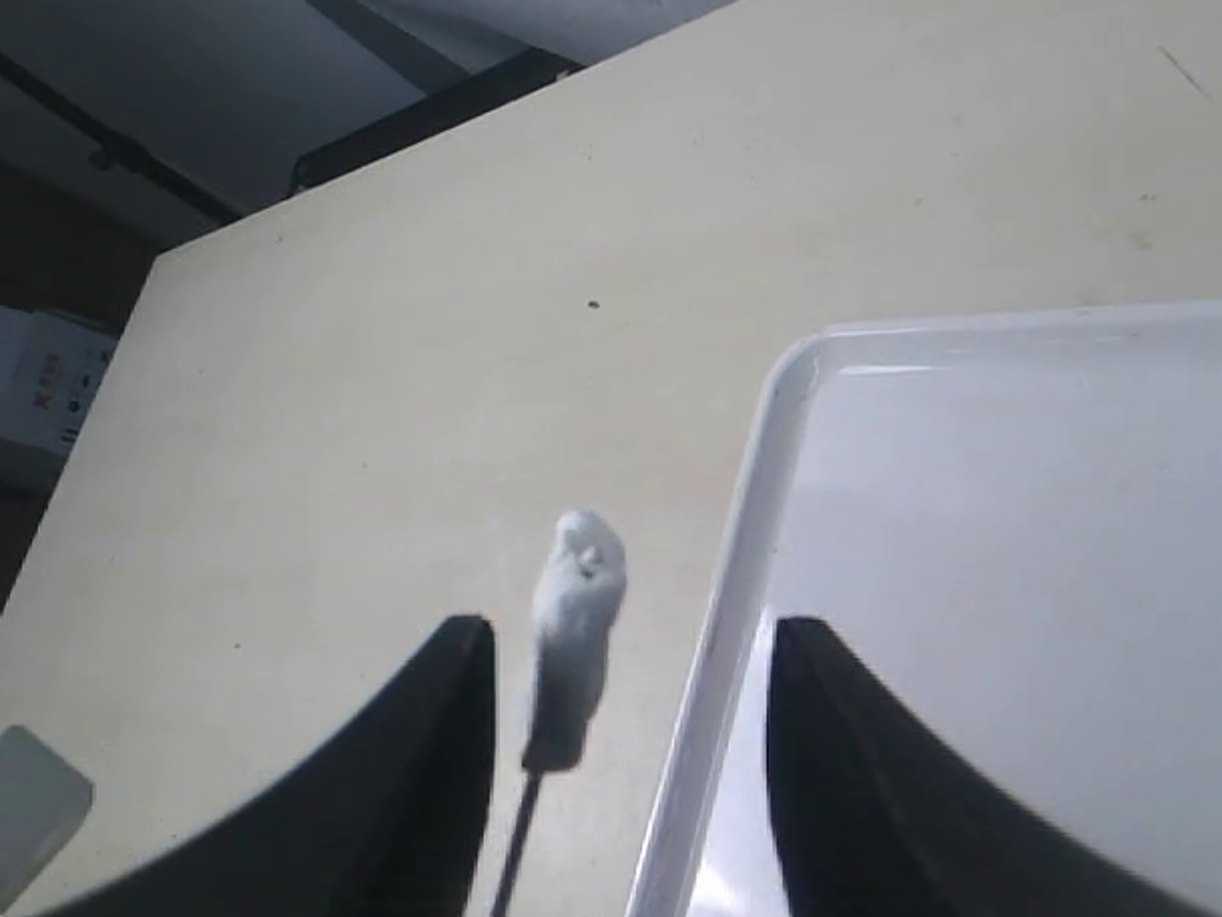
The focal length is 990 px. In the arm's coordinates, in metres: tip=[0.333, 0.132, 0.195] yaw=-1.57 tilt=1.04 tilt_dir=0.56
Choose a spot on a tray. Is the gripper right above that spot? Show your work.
Tray: at (1028, 506)
Spot straight below the gripper: (1157, 820)
Gap right in the picture ≈ -0.020 m
Gap up in the picture ≈ 0.096 m
Picture right, in the arm's axes = (cos(yaw), sin(yaw)) = (cos(-1.57), sin(-1.57)) = (0.001, -1.000)
Picture up, in the arm's axes = (-sin(yaw), cos(yaw)) = (1.000, 0.001)
Move = gap right × picture right + gap up × picture up = -0.020 × (0.001, -1.000) + 0.096 × (1.000, 0.001) = (0.096, 0.020) m
Goal = tip + move = (0.333, 0.132) + (0.096, 0.020) = (0.429, 0.152) m
Length of the move = √(0.096² + 0.020²) = 0.098 m
Lined up (within 0.02 m)? 0.098 ≥ 0.02, so no
